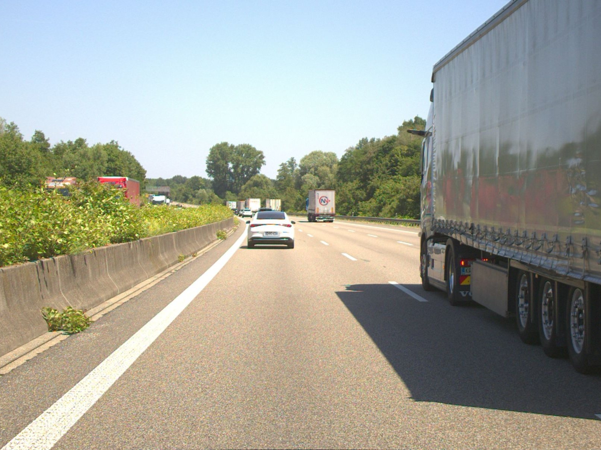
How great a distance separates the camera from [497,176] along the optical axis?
16.8 m

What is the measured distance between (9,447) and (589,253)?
5.46m

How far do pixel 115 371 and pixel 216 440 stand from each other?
3548 millimetres

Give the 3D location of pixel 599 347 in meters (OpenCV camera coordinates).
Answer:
(2.61, 1.06, 11.26)

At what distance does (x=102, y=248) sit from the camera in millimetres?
18917

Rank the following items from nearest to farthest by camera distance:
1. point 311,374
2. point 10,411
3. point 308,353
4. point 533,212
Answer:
point 10,411 → point 311,374 → point 308,353 → point 533,212

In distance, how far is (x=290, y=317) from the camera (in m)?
17.8

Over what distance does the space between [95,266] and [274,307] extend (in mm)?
2858

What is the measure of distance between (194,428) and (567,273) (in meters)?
4.75

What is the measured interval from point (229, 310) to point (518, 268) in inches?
190

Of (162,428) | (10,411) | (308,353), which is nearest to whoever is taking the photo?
(162,428)

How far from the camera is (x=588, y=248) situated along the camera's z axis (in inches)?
449

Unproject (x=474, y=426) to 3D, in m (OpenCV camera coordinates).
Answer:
(1.20, 1.39, 8.91)

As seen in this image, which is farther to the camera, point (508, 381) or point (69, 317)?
point (69, 317)

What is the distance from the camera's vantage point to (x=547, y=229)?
1329 cm

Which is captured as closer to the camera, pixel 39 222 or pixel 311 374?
pixel 311 374

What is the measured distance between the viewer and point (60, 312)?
51.4 feet

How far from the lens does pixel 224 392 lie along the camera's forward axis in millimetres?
10495

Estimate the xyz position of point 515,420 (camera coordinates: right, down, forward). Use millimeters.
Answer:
(1547, 1404, 9278)

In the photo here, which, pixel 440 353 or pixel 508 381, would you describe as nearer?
pixel 508 381

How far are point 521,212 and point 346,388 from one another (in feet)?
15.3

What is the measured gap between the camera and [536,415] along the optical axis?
9553mm

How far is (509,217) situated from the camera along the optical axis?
51.2 feet
